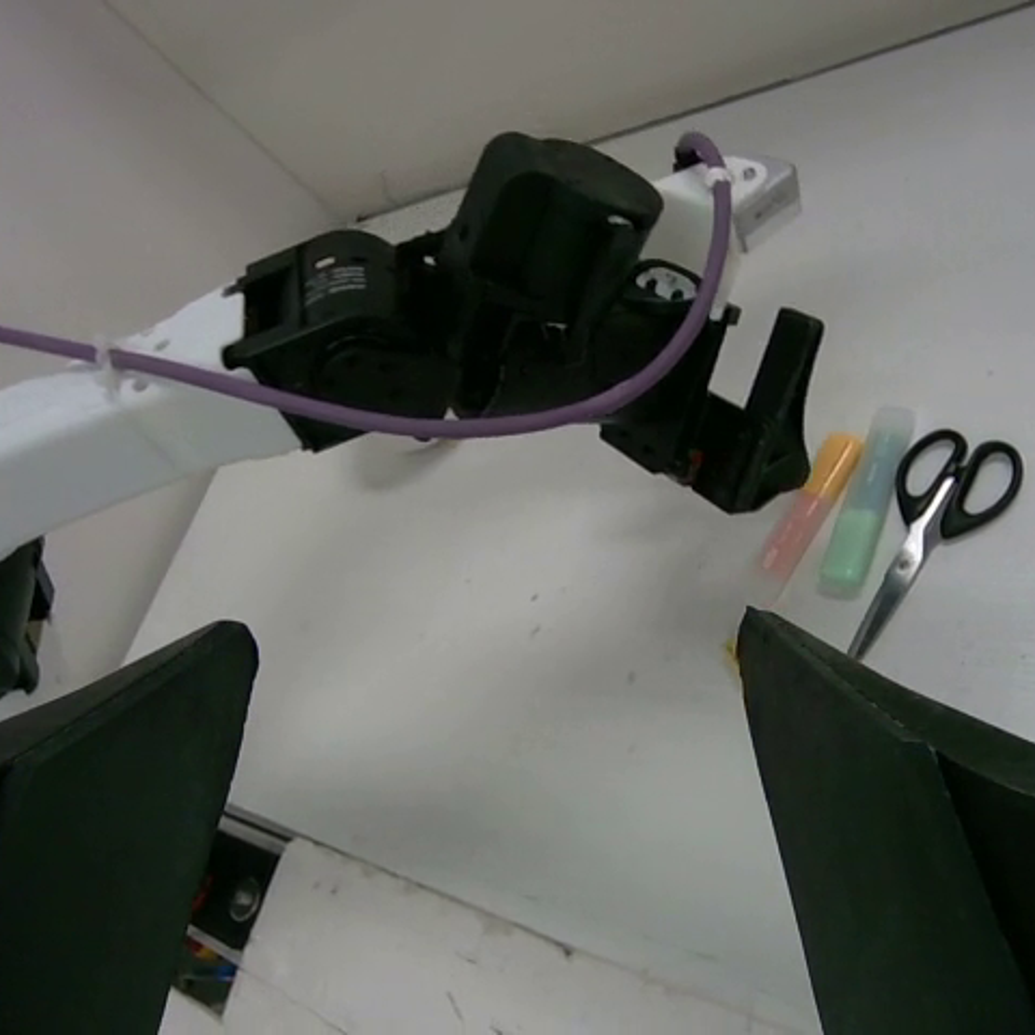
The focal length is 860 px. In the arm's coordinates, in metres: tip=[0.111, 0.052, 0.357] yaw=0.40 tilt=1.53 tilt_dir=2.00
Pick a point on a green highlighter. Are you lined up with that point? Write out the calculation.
Green highlighter: pixel (867, 505)
Going straight down, the gripper lands at: (952, 944)
Error right in the image ~ 0.022 m (measured in the arm's xy plane; from this camera angle, the point appears left of the landing spot)
Error up in the image ~ 0.225 m
Image right, in the arm's axes = (cos(yaw), sin(yaw)) = (cos(0.40), sin(0.40)) = (0.921, 0.389)
Image up, in the arm's axes = (-sin(yaw), cos(yaw)) = (-0.389, 0.921)
Move = error right * image right + error up * image up = 0.022 * (0.921, 0.389) + 0.225 * (-0.389, 0.921) = (-0.067, 0.216) m
New position = tip + move = (0.111, 0.052) + (-0.067, 0.216) = (0.044, 0.268) m
Distance to move = sqrt((-0.067)**2 + 0.216**2) = 0.226 m
Lined up (within 0.02 m)? 0.226 >= 0.02, so no
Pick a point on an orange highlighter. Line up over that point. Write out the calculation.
Orange highlighter: pixel (837, 453)
Going straight down, the gripper lands at: (952, 944)
Error right in the image ~ 0.015 m (measured in the arm's xy plane; from this camera angle, the point appears left of the landing spot)
Error up in the image ~ 0.268 m
Image right, in the arm's axes = (cos(yaw), sin(yaw)) = (cos(0.40), sin(0.40)) = (0.921, 0.389)
Image up, in the arm's axes = (-sin(yaw), cos(yaw)) = (-0.389, 0.921)
Move = error right * image right + error up * image up = 0.015 * (0.921, 0.389) + 0.268 * (-0.389, 0.921) = (-0.090, 0.253) m
New position = tip + move = (0.111, 0.052) + (-0.090, 0.253) = (0.021, 0.305) m
Distance to move = sqrt((-0.090)**2 + 0.253**2) = 0.269 m
Already lined up (within 0.02 m)? 0.269 >= 0.02, so no
